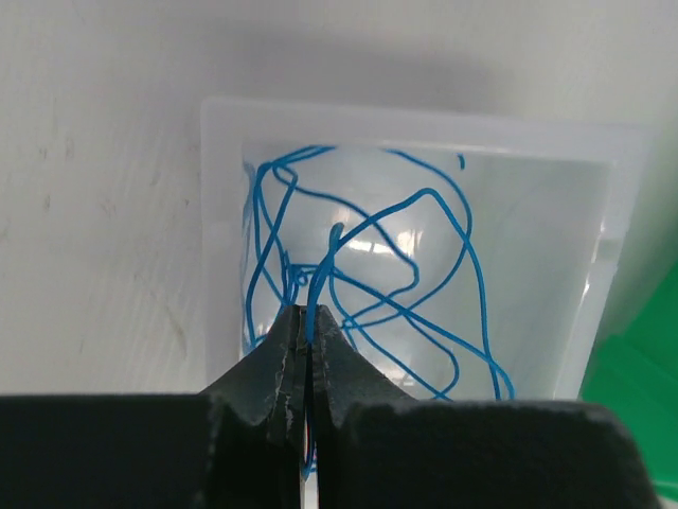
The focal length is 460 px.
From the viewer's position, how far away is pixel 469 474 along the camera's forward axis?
0.102ft

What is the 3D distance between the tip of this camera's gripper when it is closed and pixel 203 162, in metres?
0.084

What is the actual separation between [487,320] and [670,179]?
107 mm

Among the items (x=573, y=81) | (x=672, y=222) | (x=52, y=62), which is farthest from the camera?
(x=672, y=222)

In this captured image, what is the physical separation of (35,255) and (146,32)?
10.9cm

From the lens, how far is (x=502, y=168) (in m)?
0.210

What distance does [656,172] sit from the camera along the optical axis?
221mm

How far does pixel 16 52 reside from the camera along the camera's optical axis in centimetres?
17.4

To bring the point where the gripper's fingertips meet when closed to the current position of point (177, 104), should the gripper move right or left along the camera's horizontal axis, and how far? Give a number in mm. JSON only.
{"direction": "left", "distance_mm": 58}

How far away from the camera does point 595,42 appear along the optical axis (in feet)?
0.656

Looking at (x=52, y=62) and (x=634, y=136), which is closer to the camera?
(x=52, y=62)

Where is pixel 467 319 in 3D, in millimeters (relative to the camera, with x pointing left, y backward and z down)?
(-64, -231, 32)

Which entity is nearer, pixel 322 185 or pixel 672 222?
pixel 322 185

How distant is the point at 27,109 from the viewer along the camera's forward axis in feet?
0.595

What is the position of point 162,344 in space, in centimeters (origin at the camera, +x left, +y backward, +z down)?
(8.6, -21.9, 4.4)

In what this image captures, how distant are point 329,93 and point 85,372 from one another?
0.177m

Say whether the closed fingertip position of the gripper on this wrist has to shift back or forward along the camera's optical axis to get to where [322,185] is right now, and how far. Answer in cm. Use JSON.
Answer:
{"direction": "forward", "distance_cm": 5.4}

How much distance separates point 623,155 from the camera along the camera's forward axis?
0.712 feet

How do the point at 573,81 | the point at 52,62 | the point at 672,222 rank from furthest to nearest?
1. the point at 672,222
2. the point at 573,81
3. the point at 52,62

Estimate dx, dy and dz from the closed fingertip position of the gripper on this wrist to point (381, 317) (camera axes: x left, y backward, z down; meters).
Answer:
(-0.030, -0.076, 0.011)

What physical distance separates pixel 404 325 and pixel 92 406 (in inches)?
7.97

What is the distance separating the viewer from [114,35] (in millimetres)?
177

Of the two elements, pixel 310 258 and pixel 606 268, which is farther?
pixel 606 268

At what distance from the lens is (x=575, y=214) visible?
0.222 m

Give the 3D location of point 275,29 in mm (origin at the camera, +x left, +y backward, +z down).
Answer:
(25, -183, -90)

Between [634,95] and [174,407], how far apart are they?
9.46 inches

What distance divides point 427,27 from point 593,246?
0.429 ft
